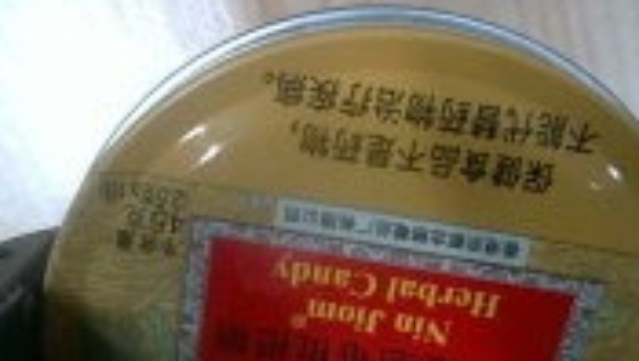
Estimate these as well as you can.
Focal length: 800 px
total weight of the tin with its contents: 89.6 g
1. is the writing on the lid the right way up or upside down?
the writing is upside down.
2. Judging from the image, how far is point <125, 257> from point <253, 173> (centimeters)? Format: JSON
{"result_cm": 1.5}
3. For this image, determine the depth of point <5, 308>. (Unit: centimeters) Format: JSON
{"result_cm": 7.5}
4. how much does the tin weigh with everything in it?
it weighs 89.6 g with its contents.
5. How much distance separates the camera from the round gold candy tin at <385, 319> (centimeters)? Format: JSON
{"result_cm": 7.7}
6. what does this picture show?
a close-up of a round gold nin jiom herbal candy tin, seen upside down on a pale surface.
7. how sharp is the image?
a bit blurry and low-res
